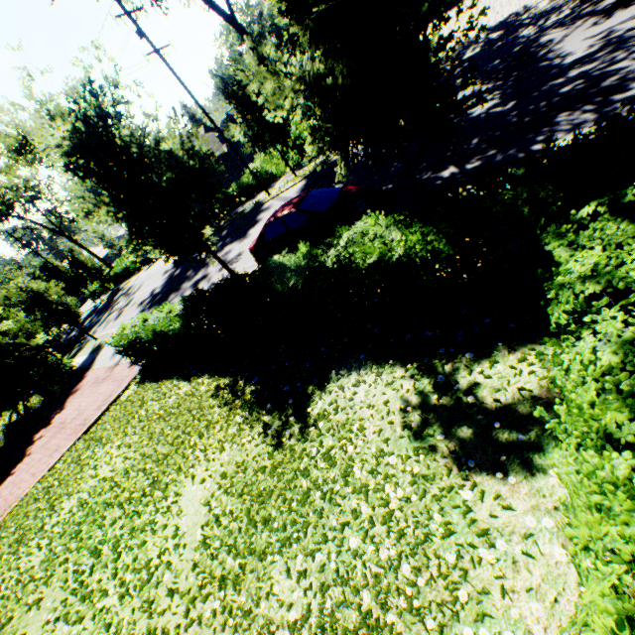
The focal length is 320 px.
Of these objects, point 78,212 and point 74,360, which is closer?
point 78,212

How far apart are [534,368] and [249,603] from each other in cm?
424

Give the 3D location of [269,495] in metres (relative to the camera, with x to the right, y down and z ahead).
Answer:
(-0.68, 2.51, 4.47)

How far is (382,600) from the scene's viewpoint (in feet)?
9.49

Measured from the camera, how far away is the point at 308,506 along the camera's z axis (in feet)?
13.3

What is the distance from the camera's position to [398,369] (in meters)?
5.02

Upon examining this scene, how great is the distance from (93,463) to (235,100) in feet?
58.5

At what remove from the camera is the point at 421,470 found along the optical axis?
363 centimetres

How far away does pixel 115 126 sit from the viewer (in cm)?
888

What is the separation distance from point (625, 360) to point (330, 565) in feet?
10.7

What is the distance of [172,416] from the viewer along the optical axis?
8234 millimetres

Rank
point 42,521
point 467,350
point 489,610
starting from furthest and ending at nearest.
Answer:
point 42,521, point 467,350, point 489,610

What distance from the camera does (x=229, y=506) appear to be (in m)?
4.72

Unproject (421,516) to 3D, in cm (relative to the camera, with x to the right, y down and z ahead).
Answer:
(107, 205, 327)

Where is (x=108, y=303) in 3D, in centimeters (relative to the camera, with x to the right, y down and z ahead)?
(-2434, -168, 3700)

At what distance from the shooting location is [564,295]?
97.0 inches

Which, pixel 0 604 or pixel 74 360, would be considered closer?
pixel 0 604

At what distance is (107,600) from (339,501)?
4.05 metres

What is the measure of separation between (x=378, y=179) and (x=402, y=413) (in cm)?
976

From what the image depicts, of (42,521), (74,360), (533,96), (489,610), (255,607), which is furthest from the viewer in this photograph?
(74,360)

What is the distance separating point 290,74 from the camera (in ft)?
15.7

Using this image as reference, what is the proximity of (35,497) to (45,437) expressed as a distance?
19.5ft
